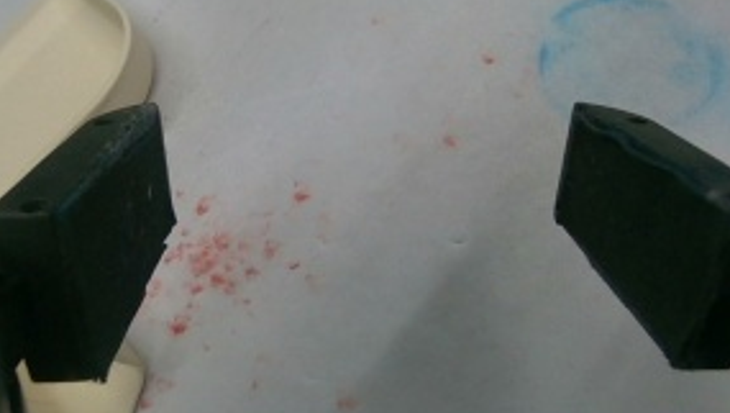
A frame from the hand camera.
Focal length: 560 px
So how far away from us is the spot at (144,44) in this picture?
Approx. 19.2 cm.

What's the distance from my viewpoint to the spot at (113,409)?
Approx. 14.5 cm.

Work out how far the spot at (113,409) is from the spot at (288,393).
Approx. 4.6 cm.

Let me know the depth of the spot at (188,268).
Approx. 16.4 cm.

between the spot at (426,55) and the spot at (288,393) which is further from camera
The spot at (426,55).

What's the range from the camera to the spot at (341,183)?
Approx. 16.2 cm.

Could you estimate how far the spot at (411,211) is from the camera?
Approx. 15.4 cm.

